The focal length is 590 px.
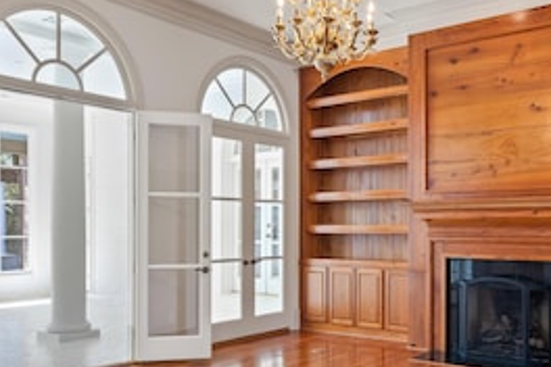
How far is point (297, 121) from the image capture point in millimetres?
7214

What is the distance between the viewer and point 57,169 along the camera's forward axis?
6.57m

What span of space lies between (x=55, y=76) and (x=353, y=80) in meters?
3.24

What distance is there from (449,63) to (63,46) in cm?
346

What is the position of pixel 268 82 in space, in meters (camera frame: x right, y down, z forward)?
(-0.04, -1.17, 7.01)

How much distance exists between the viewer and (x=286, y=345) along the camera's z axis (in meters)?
6.19

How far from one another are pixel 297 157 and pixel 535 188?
10.0ft

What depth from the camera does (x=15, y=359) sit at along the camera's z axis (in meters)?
6.07

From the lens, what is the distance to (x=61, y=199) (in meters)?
6.52

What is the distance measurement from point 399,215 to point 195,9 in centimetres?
302

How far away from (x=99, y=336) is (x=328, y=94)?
3.77 meters

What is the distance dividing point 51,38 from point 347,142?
10.9 ft

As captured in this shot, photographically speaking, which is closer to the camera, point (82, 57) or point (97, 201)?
point (82, 57)

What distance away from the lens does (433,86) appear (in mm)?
5739

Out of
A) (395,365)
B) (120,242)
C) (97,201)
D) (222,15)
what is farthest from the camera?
(97,201)

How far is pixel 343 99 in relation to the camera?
6780mm

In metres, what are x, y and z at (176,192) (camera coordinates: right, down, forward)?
(-0.89, 0.10, 5.86)

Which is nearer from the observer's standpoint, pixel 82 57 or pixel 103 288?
pixel 82 57

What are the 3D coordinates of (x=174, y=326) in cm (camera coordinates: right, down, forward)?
(-90, 135, 574)

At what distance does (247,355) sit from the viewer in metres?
5.75

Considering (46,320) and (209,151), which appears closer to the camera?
(209,151)

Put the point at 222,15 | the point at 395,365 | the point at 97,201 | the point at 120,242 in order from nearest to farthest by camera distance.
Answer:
1. the point at 395,365
2. the point at 222,15
3. the point at 120,242
4. the point at 97,201

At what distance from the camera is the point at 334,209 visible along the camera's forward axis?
7187 millimetres
